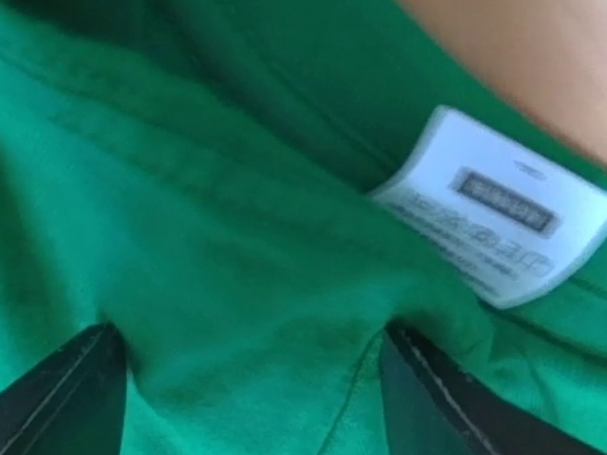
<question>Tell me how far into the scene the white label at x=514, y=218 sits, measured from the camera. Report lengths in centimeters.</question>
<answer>13.3</answer>
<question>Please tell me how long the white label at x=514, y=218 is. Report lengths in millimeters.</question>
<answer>32</answer>
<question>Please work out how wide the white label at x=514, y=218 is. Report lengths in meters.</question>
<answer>0.021</answer>
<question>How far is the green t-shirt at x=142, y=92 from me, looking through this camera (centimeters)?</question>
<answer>12.8</answer>
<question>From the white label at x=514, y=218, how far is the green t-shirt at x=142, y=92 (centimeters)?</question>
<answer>6.0</answer>
